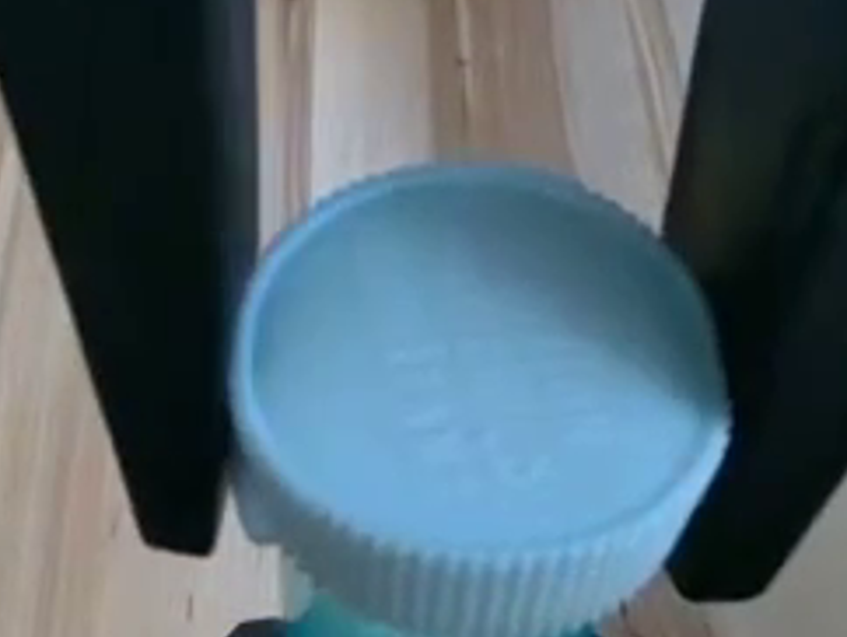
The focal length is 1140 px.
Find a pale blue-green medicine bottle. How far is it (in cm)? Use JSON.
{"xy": [477, 369], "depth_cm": 6.2}
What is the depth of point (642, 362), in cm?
6.3
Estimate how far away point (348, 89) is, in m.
0.318
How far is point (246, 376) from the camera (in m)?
0.063
